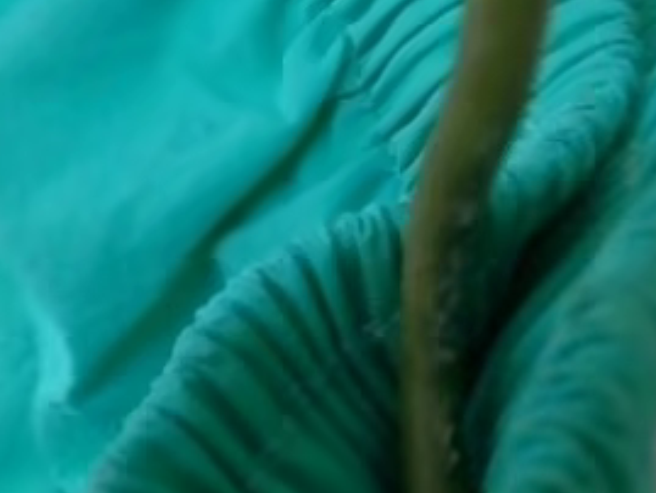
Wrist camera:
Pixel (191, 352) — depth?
6.9 centimeters
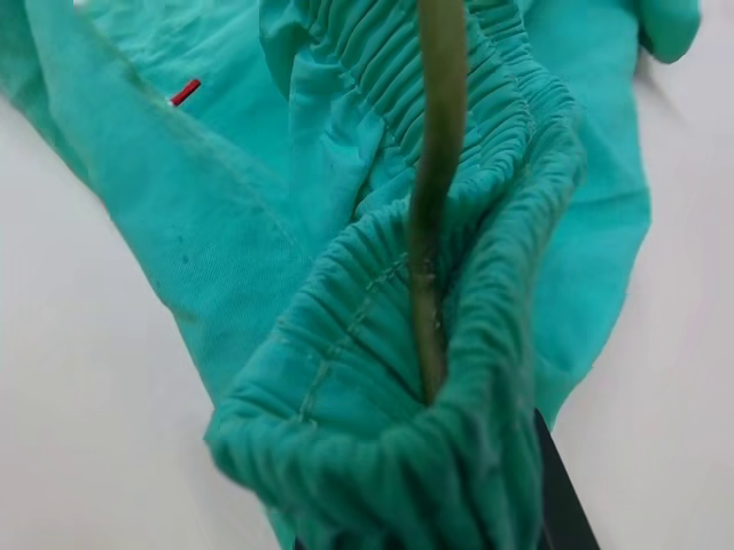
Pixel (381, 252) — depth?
7.2 centimeters
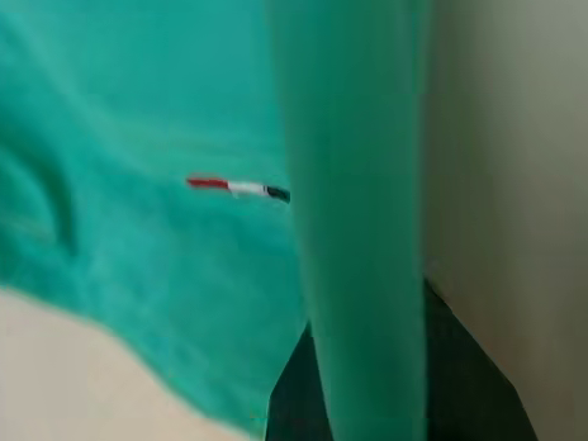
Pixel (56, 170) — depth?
18.0 centimeters
